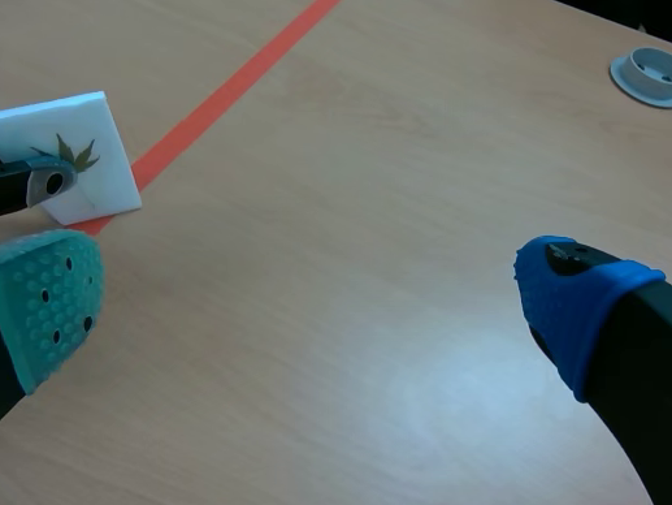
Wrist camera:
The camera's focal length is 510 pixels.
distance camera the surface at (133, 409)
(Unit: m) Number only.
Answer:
0.270
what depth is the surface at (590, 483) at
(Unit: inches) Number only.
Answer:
10.6
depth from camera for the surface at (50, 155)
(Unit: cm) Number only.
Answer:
27.6
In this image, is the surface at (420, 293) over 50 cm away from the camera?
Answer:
no
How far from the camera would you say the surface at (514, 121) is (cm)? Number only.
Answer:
43.0
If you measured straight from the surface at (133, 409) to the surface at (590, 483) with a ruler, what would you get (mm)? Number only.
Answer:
247
